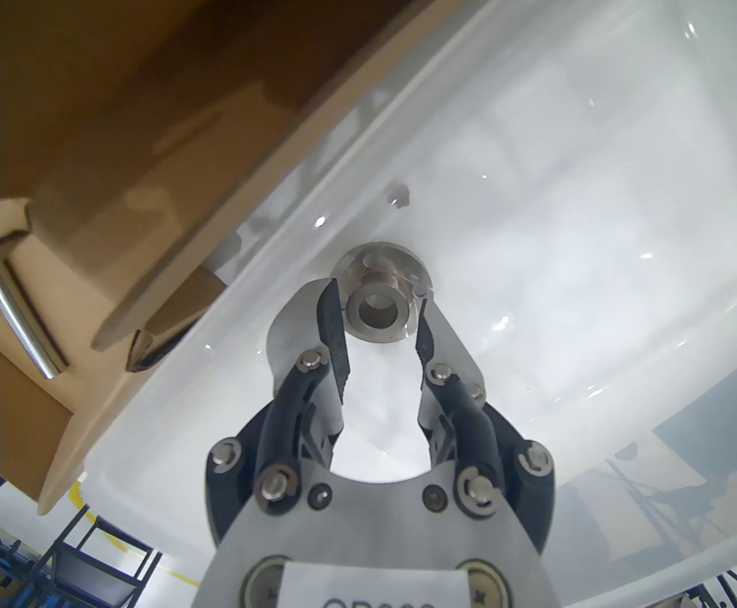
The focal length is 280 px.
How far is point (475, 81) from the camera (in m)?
0.124
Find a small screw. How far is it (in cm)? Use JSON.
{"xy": [274, 484], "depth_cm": 6.0}
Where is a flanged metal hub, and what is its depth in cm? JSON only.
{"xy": [384, 284], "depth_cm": 13.1}
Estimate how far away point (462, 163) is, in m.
0.142
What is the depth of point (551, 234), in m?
0.153
